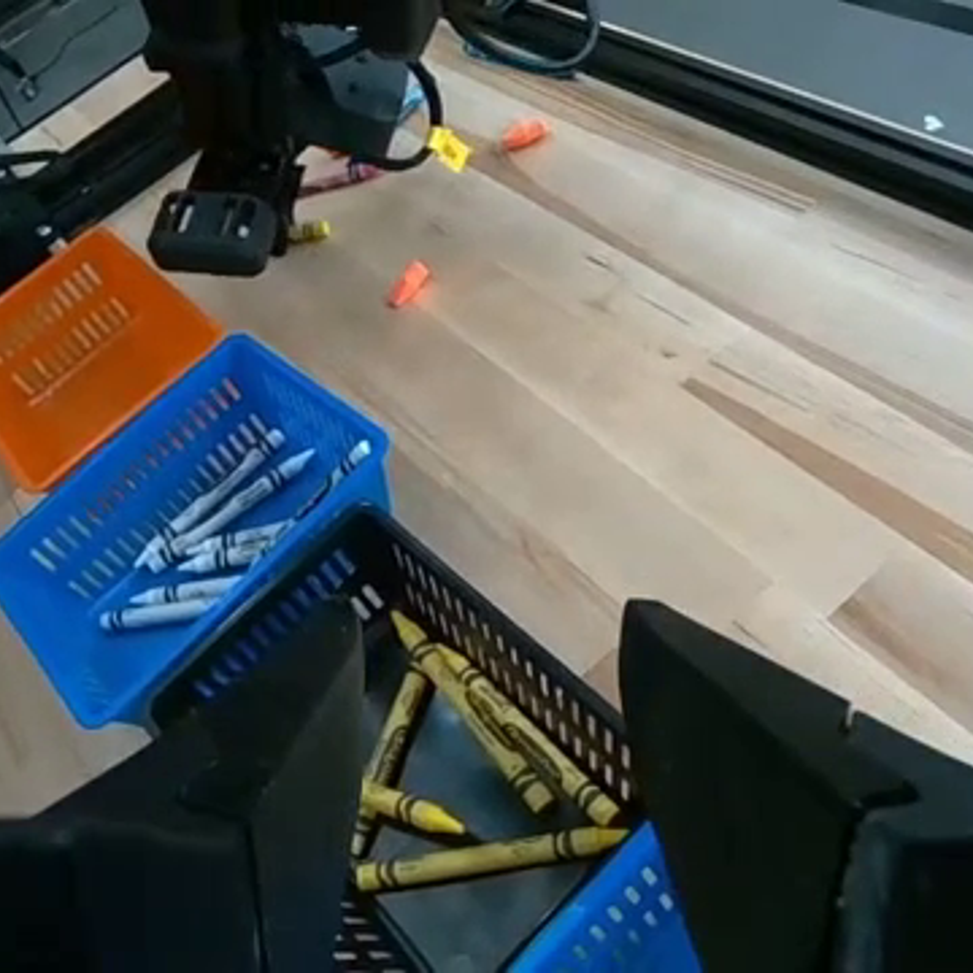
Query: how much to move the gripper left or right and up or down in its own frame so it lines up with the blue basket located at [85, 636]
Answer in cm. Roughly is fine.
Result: You'd move 16 cm to the left and 14 cm down.
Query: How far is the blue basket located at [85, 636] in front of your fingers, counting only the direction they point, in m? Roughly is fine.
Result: Still 0.24 m.
